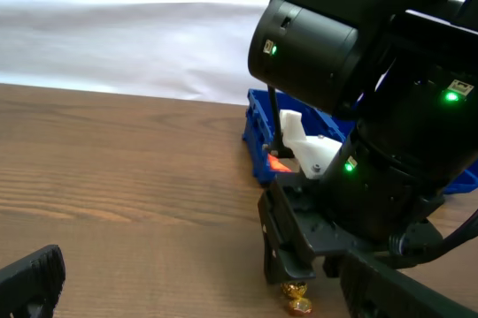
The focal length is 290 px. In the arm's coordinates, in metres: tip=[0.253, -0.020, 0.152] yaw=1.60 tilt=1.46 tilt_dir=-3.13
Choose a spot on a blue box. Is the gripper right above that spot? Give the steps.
Blue box: at (323, 124)
Going straight down, the gripper lands: below the picture
Error right in the picture ≈ 0.186 m
Error up in the picture ≈ 0.319 m
Picture right, in the arm's axes = (cos(yaw), sin(yaw)) = (cos(1.60), sin(1.60)) = (-0.029, 1.000)
Picture up, in the arm's axes = (-sin(yaw), cos(yaw)) = (-1.000, -0.029)
Move = error right * picture right + error up * picture up = 0.186 * (-0.029, 1.000) + 0.319 * (-1.000, -0.029) = (-0.324, 0.177) m
Target = tip + move = (0.253, -0.020) + (-0.324, 0.177) = (-0.071, 0.157) m
Distance to move = sqrt((-0.324)^2 + 0.177^2) = 0.369 m
Lined up (within 0.02 m)? 0.369 >= 0.02, so no
